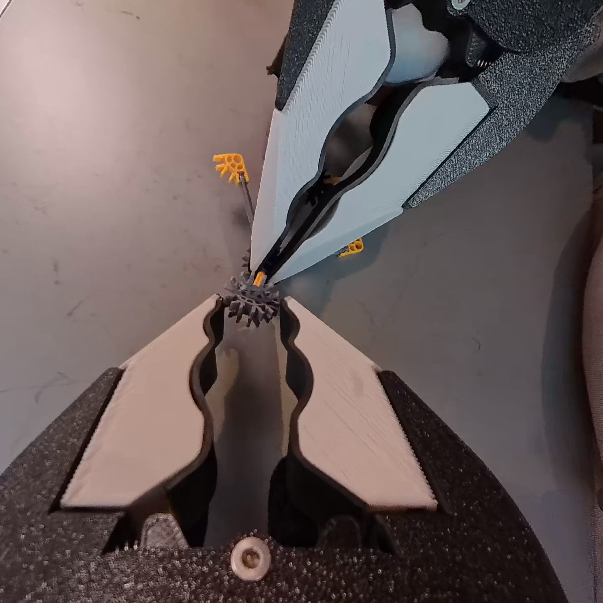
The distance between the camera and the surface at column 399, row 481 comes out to 7 cm.
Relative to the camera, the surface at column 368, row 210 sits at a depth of 15 cm.
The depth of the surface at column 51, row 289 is 14 cm.
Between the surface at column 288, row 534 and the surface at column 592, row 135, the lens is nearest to the surface at column 288, row 534.
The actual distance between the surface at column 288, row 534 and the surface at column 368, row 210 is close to 14 cm.
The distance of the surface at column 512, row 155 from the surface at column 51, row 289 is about 29 cm.
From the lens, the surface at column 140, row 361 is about 9 cm away.
